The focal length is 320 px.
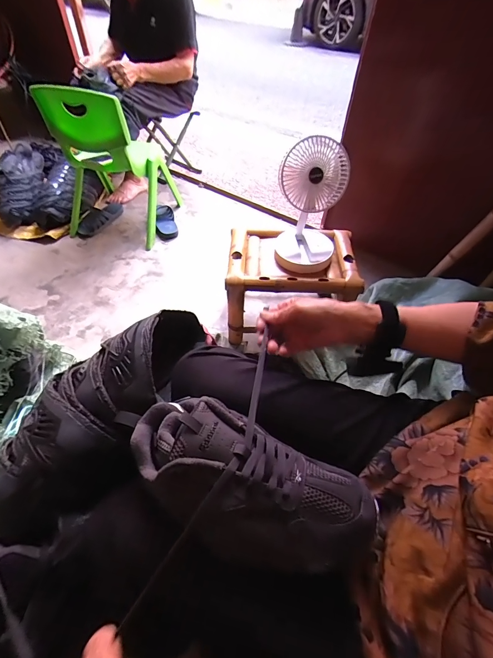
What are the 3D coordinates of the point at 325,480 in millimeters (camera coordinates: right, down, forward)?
(75, 144, 304)

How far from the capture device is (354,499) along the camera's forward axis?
293 mm

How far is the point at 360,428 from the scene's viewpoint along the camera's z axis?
385mm

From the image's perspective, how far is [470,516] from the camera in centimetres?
24.8

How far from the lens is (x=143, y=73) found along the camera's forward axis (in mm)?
1296

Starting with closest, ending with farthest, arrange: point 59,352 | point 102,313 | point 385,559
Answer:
point 385,559 < point 59,352 < point 102,313

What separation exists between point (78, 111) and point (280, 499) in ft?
4.133

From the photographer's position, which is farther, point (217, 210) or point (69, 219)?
point (217, 210)

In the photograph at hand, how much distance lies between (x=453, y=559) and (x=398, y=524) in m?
0.058

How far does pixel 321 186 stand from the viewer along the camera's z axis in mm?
763

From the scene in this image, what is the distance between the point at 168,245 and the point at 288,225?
22.25 inches

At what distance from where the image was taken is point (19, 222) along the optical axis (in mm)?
1355

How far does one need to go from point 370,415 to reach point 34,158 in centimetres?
196.2

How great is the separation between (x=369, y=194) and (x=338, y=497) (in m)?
1.402

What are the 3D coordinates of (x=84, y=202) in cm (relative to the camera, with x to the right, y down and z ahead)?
(-72.9, -56.7, 144.0)

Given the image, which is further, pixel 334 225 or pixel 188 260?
pixel 334 225

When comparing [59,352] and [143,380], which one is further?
[59,352]

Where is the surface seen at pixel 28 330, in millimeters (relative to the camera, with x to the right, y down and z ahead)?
(-499, 3, 733)

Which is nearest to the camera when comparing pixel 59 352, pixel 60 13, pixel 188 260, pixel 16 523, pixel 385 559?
pixel 385 559

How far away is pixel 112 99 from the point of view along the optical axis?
978 mm

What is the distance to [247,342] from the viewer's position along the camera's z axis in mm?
1011

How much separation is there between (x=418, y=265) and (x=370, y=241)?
336 millimetres

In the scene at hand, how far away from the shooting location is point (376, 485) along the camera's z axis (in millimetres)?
346
